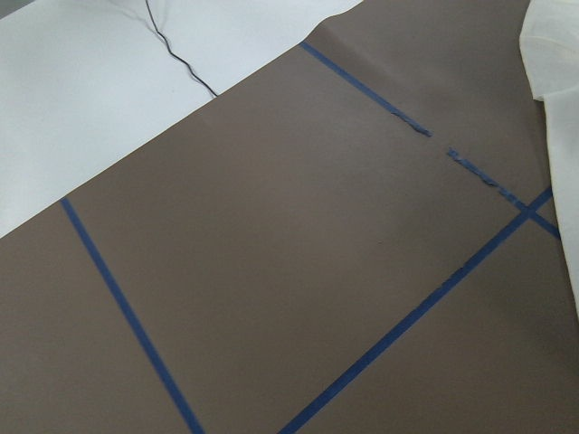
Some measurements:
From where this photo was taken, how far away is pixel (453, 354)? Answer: About 402 mm.
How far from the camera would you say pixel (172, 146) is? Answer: About 567 mm.
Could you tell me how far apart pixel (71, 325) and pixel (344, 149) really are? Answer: About 377 mm.
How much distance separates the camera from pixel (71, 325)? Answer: About 463 mm.
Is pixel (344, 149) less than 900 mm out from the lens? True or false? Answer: True.
